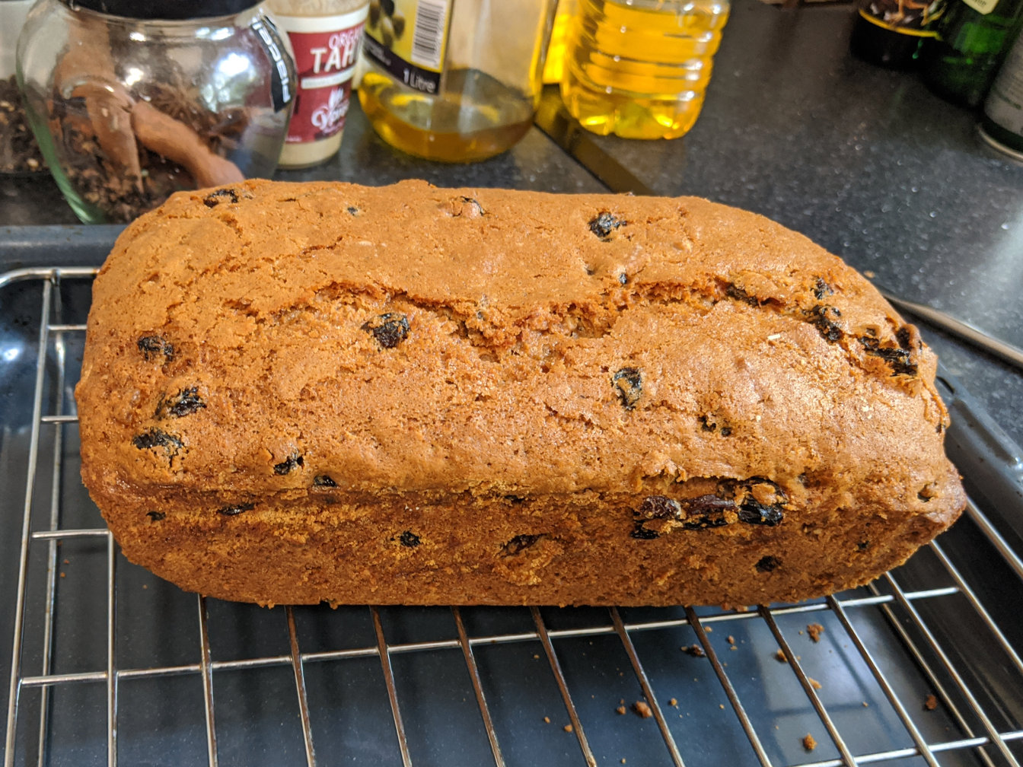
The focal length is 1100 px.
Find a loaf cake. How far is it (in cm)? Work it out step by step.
Location: (499, 402)
Opposite edges: (82, 377), (941, 427)
Span in pixels = √((941 - 82)² + (427 - 377)²) = 860 px
Actual span ≈ 22.0 cm
Depth = focal length · actual span / span in pixels = 1100 · 22.0 / 860 = 28.1 cm
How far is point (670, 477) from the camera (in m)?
0.271
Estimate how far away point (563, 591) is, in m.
0.305
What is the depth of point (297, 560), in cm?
28.8
